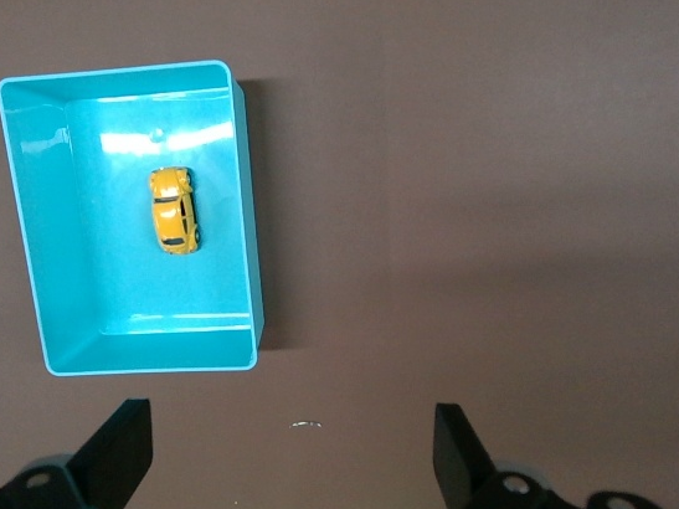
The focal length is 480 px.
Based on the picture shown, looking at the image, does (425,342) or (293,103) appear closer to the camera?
(293,103)

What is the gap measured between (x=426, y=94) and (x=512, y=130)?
0.355 feet

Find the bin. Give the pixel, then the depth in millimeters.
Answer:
(53, 257), 539 millimeters

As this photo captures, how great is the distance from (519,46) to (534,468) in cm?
53.4

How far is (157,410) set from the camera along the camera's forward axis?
64.3cm

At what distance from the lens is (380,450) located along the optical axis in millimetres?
648

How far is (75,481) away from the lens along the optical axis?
0.111 m

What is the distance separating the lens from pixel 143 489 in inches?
26.32

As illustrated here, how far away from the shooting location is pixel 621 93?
0.551 m

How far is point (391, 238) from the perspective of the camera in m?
0.590

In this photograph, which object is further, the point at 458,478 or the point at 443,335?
the point at 443,335

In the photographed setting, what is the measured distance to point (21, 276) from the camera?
609 millimetres

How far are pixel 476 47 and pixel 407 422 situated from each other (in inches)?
18.51

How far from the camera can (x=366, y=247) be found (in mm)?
593

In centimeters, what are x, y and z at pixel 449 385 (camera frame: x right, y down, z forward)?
(14.2, 16.9, 62.7)

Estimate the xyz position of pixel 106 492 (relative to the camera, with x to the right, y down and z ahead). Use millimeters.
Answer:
(-59, 60, 119)

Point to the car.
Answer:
(174, 209)

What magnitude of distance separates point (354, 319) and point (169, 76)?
1.159 ft
